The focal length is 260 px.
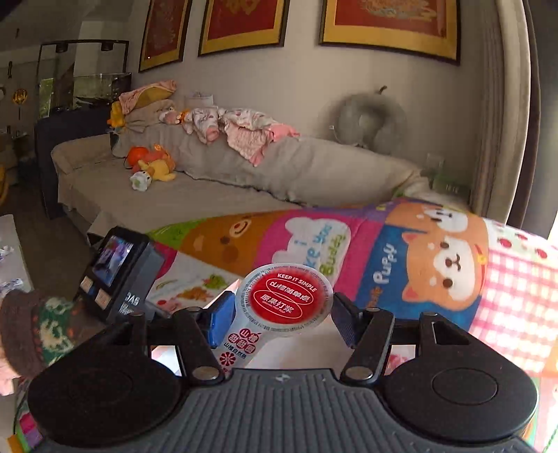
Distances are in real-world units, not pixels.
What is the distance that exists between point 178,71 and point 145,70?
0.582m

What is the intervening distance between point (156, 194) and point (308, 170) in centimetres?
71.4

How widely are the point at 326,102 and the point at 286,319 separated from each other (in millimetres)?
1269

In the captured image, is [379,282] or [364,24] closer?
[379,282]

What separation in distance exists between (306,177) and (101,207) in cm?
94.3

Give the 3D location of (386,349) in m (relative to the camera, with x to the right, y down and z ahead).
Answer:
(0.030, 0.033, 0.068)

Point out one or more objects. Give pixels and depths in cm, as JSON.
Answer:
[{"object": "grey sofa", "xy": [209, 187], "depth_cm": 123.2}, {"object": "round red-and-silver snack packet", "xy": [285, 296], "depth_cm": 12.9}]

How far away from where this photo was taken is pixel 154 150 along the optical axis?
1.382 m

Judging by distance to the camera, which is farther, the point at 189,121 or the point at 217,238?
the point at 189,121

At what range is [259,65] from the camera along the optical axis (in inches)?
50.16

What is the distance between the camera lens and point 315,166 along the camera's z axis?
105.4cm

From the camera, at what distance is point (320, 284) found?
13.2 cm

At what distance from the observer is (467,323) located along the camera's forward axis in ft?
1.024

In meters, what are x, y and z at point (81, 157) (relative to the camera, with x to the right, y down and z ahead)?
(-1.634, -0.649, 1.555)

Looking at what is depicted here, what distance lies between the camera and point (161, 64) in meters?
1.688

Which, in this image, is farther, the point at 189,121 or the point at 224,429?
the point at 189,121

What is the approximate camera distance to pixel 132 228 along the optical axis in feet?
2.702

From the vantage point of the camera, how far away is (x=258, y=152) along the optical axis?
1.174 meters
